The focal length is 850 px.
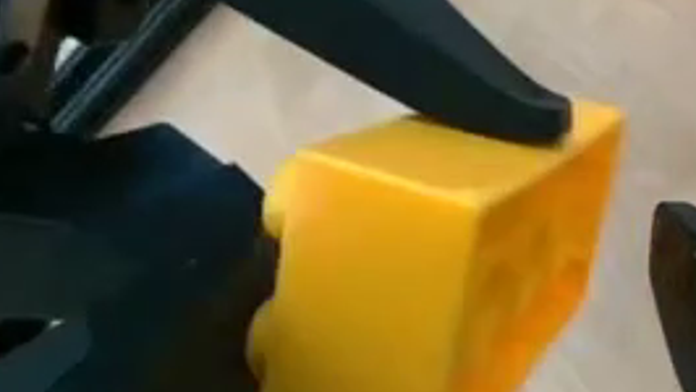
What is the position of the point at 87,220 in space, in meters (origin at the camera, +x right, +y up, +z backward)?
(-0.035, -0.003, -0.116)

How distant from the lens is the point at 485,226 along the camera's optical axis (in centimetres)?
7.8

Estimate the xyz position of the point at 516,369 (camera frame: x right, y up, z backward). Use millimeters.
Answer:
(19, -19, -94)

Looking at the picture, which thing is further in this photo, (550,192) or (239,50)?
(239,50)

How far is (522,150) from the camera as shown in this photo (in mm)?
93

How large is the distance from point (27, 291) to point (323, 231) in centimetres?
5.5

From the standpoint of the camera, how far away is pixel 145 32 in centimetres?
52.0

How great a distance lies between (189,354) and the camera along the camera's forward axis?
7.6cm

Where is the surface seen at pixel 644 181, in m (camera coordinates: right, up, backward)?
(0.094, 0.005, -0.266)

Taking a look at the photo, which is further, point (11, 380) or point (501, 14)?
point (501, 14)

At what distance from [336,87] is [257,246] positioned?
30.7 centimetres

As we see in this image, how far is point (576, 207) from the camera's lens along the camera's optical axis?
0.098 metres

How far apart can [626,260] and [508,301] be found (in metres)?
0.187

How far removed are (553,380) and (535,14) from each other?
5.61 inches

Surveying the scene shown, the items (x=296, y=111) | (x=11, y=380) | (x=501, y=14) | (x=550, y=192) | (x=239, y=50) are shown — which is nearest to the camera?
(x=11, y=380)

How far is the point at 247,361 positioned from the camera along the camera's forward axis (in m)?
0.093

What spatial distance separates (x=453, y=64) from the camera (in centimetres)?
9.4

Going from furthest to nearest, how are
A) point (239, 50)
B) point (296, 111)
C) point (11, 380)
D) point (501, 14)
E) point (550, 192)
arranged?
point (239, 50) > point (296, 111) > point (501, 14) > point (550, 192) > point (11, 380)

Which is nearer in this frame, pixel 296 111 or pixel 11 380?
pixel 11 380

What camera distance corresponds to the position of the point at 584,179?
0.099 meters

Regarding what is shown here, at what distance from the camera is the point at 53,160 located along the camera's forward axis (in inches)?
5.23

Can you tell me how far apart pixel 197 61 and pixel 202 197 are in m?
0.382

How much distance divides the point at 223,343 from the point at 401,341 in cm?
1.8
